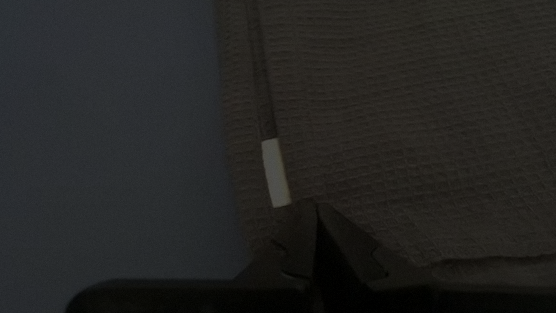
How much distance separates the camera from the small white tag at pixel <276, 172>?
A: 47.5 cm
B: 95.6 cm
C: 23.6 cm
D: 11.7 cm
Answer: D
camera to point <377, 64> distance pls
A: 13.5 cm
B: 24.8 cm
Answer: A
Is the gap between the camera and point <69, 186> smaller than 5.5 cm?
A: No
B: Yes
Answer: A
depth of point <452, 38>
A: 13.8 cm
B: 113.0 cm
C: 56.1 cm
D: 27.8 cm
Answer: A
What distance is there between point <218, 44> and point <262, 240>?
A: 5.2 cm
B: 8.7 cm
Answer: B
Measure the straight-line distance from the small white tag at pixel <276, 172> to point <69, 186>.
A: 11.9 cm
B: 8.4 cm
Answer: B
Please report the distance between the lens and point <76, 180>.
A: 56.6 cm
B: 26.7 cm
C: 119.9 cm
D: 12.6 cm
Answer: D
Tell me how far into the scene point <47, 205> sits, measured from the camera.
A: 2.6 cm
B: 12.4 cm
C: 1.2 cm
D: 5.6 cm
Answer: B
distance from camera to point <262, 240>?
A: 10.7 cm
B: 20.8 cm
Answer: A
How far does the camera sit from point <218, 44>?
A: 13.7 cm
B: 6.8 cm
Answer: A
